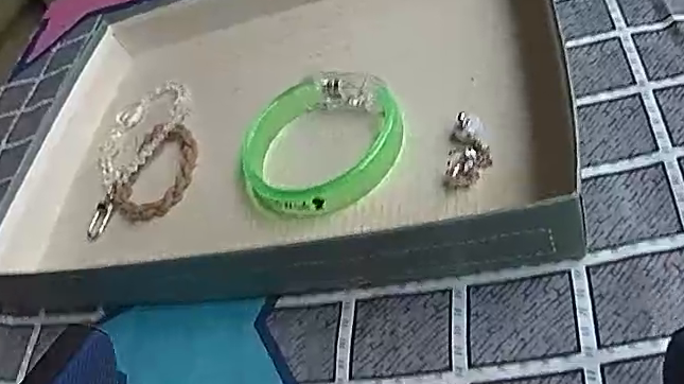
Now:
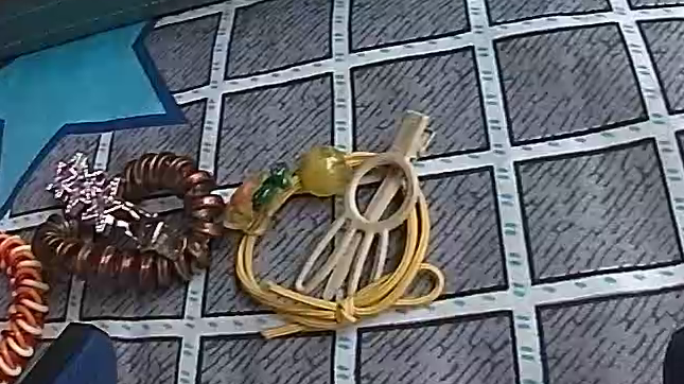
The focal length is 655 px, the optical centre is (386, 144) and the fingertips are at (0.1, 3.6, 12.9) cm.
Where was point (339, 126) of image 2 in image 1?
out of view
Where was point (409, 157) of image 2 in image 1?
out of view
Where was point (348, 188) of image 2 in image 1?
out of view
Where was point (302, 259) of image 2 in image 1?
out of view
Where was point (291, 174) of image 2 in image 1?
out of view
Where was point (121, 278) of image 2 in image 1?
out of view
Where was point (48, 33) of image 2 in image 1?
[166, 295]
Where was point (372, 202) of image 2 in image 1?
out of view
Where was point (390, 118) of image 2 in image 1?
out of view
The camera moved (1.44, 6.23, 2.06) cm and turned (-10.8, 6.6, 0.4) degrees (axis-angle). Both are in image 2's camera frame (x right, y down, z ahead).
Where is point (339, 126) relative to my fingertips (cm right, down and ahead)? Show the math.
In image 1: out of view, so can't triangulate
Depth by eye ≈ 18.9 cm
Right of the camera = (x − centre x) × depth ÷ focal length = (339 − 386) × 18.9 ÷ 655 = -1.4 cm
Down from the camera = (y − centre y) × depth ÷ focal length = (126 − 144) × 18.9 ÷ 655 = -0.5 cm
From the fingertips = (right, down, depth) − fingertips = (-1.4, -0.5, 18.9) − (0.1, 3.6, 12.9) = (-1.5, -4.1, 6.0) cm
If I closed now, would that point be between the fingertips? no
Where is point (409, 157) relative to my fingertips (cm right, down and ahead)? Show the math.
In image 1: out of view, so can't triangulate
Depth by eye ≈ 16.8 cm
Right of the camera = (x − centre x) × depth ÷ focal length = (409 − 386) × 16.8 ÷ 655 = 0.6 cm
Down from the camera = (y − centre y) × depth ÷ focal length = (157 − 144) × 16.8 ÷ 655 = 0.3 cm
From the fingertips = (right, down, depth) − fingertips = (0.6, 0.3, 16.8) − (0.1, 3.6, 12.9) = (0.5, -3.3, 3.9) cm
If I closed now, would that point be between the fingertips? no
